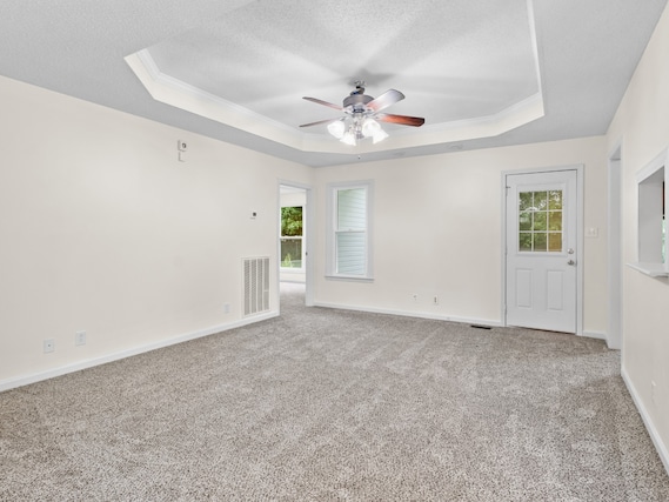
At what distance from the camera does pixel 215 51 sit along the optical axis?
2.94m

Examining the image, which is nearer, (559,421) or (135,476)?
(135,476)

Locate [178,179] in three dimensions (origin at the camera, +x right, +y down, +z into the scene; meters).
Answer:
(-1.74, -0.80, 4.27)

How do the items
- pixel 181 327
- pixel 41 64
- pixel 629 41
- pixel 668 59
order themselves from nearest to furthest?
1. pixel 668 59
2. pixel 629 41
3. pixel 41 64
4. pixel 181 327

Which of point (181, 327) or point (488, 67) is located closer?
point (488, 67)

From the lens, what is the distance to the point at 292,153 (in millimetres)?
5325

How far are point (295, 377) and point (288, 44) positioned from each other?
2.63m

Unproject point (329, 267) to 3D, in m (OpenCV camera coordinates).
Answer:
(-0.07, 0.28, 6.29)

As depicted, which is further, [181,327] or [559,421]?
[181,327]

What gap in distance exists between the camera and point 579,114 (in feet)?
11.6

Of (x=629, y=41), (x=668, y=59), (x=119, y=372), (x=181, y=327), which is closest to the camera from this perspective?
(x=668, y=59)

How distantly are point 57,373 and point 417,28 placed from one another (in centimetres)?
394

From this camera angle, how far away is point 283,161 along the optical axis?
224 inches

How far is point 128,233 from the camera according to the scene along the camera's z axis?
380 cm

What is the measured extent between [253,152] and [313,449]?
13.4ft

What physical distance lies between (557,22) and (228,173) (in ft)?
12.6

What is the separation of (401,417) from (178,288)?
2946 millimetres

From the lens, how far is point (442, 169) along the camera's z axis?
5.24 metres

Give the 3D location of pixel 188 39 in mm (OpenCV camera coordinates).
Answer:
(-1063, -1547, 2785)

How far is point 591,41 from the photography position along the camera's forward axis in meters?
2.22

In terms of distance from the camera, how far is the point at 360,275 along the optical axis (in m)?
6.04

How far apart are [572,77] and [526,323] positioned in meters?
3.09

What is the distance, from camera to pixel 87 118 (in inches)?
137
